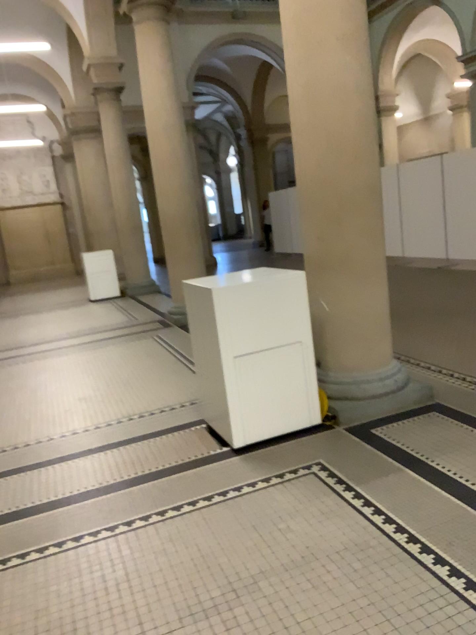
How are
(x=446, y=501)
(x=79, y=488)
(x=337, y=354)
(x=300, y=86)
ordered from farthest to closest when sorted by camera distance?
1. (x=337, y=354)
2. (x=300, y=86)
3. (x=79, y=488)
4. (x=446, y=501)

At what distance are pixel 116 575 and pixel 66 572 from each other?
0.23 metres

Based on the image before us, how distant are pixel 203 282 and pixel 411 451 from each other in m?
1.48

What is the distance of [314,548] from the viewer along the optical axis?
7.14 ft

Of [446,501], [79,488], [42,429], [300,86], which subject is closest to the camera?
[446,501]

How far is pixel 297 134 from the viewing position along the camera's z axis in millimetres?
3273

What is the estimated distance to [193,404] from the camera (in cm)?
405

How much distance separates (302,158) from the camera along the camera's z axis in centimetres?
329

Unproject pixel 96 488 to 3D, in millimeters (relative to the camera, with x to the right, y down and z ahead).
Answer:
(-778, 946, 2920)

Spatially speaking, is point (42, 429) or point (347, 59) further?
point (42, 429)

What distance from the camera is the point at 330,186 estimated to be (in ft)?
10.7

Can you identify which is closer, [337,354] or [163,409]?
[337,354]

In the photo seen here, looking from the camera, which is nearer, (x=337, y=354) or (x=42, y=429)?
(x=337, y=354)

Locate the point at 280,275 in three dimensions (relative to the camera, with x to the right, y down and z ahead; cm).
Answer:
(25, -24, 319)

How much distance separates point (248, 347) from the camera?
3123mm

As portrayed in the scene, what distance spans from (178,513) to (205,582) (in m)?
0.54

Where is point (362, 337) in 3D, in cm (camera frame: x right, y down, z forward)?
(79, 14, 344)

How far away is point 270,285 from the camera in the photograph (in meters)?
3.14

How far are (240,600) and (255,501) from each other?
667 millimetres

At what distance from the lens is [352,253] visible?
333 centimetres

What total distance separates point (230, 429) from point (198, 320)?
0.68 metres

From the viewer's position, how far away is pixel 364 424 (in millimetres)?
3332

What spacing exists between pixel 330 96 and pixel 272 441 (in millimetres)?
2088
